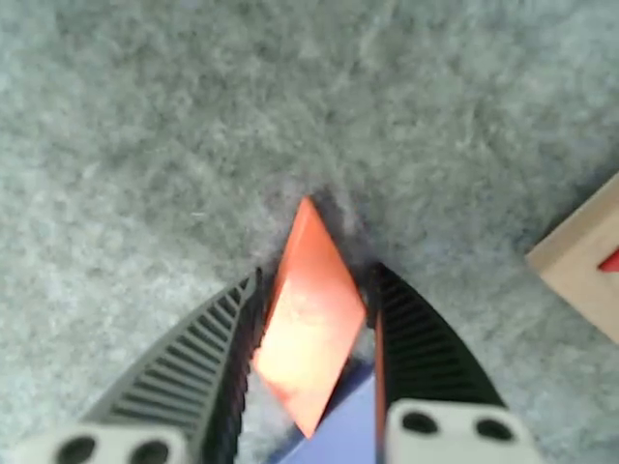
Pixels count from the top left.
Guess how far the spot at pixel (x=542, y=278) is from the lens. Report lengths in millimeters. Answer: Approx. 123 mm
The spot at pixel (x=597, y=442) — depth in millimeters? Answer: Approx. 155 mm
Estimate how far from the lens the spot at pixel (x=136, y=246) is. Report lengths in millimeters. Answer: Approx. 113 mm
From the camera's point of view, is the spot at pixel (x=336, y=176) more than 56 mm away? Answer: Yes
